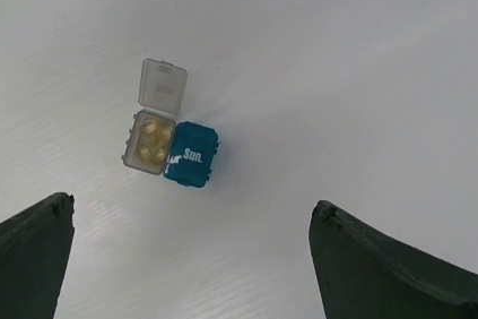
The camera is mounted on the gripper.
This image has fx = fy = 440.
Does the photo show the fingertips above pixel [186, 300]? yes
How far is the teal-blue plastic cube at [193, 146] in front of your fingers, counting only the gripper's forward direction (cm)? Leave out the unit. 10.6
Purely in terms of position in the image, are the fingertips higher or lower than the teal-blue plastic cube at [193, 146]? lower
